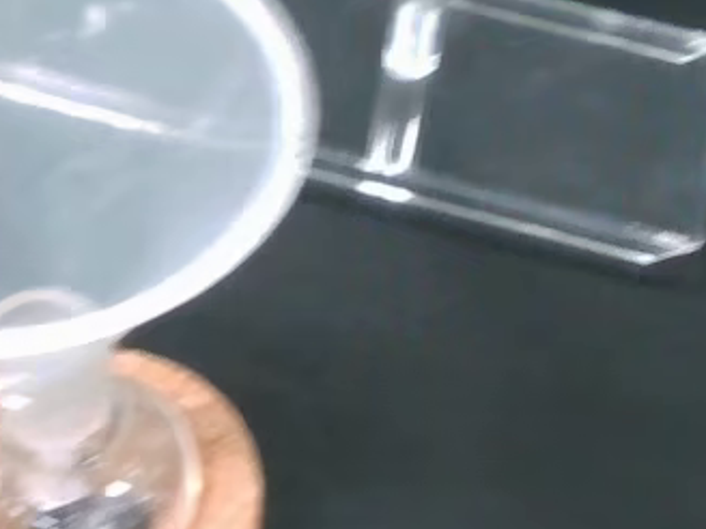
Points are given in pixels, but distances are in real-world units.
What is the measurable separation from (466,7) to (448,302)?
0.125 m

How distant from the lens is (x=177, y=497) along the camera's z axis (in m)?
0.285

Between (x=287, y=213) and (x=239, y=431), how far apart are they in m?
0.105

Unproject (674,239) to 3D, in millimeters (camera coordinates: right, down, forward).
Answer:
(96, -7, 395)

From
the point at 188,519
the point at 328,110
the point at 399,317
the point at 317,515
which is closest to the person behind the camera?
the point at 188,519

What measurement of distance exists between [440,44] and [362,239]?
0.284 feet

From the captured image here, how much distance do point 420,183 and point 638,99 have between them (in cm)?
8.4

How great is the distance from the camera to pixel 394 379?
35.6cm

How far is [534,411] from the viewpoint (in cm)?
35.4

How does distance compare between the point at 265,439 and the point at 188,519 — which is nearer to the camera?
the point at 188,519

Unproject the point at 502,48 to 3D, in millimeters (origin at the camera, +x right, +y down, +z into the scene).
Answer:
(50, -72, 440)

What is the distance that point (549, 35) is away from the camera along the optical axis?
1.464 ft

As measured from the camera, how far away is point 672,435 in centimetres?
35.3

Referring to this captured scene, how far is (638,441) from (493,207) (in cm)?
8.7

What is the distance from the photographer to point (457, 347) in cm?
36.5

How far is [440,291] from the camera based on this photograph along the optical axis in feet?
1.235

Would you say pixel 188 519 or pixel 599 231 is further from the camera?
pixel 599 231

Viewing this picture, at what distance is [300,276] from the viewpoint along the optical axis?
0.375m

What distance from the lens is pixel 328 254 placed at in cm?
38.1

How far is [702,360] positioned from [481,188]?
0.275 ft

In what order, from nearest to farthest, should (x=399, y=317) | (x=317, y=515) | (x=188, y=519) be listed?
(x=188, y=519), (x=317, y=515), (x=399, y=317)

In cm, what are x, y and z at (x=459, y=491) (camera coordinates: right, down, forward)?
(2.7, 5.9, 33.6)

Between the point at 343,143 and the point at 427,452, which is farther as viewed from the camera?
the point at 343,143
